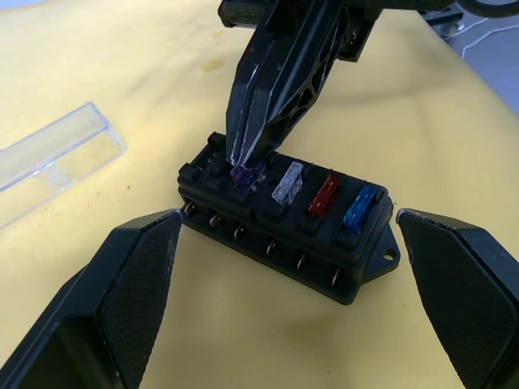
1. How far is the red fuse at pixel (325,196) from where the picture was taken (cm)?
12.6 centimetres.
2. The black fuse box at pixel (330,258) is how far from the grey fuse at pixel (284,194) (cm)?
3.0 centimetres.
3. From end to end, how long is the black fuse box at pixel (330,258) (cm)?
10.1 centimetres.
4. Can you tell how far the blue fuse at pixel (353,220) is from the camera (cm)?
11.7 centimetres.
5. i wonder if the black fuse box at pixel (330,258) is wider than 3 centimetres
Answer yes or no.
Yes.
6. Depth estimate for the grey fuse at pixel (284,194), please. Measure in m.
0.128 metres.
